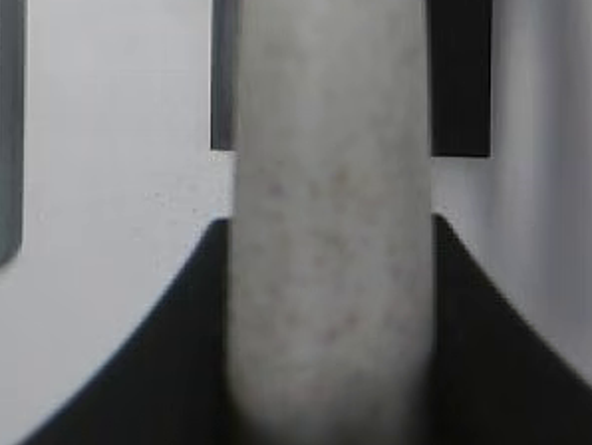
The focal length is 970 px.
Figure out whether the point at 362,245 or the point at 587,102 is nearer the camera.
The point at 362,245
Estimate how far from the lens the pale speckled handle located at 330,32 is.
7.9 centimetres
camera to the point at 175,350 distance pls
8.9 centimetres
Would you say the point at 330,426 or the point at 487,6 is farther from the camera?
The point at 487,6
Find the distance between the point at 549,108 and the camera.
26.4 centimetres
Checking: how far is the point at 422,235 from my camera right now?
8.6 centimetres
